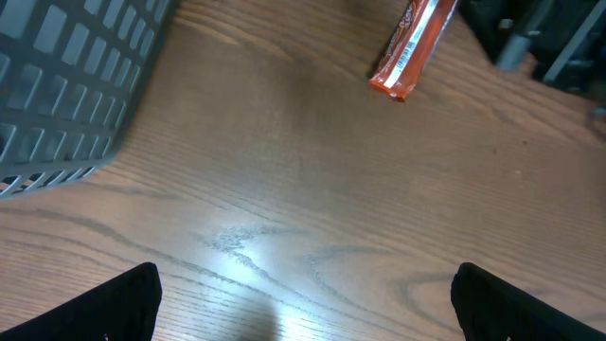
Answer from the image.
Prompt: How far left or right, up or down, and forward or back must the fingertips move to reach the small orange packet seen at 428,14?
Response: 0.131 metres right, 0.079 metres up, 0.292 metres forward

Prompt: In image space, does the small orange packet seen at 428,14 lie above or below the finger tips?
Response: above

